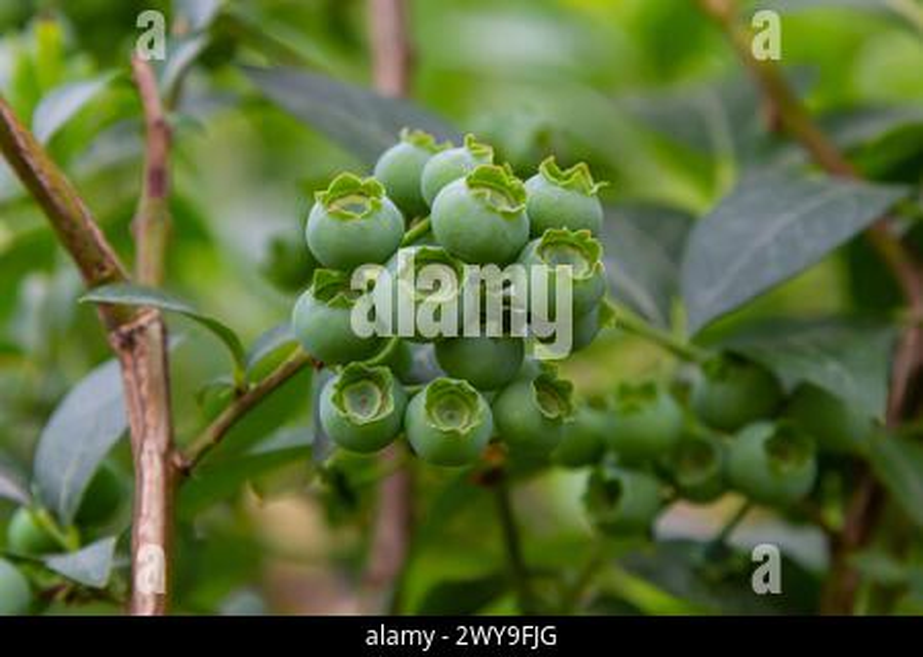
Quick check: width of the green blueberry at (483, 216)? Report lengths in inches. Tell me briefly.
The span of the green blueberry at (483, 216) from edge to edge is 0.4 in.
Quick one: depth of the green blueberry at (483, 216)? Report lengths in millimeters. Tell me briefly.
In camera coordinates, the green blueberry at (483, 216) has a depth of 268 mm.
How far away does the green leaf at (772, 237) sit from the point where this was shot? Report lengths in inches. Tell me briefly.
Seen from the camera, the green leaf at (772, 237) lies at a depth of 13.5 in.
